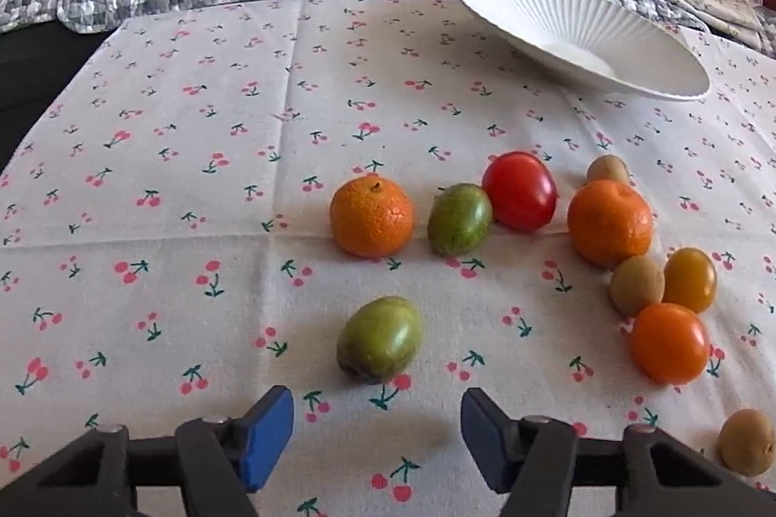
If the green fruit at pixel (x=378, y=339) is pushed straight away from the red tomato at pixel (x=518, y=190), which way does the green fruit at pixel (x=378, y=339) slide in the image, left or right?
Left.
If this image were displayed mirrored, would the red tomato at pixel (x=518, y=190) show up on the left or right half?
Left.
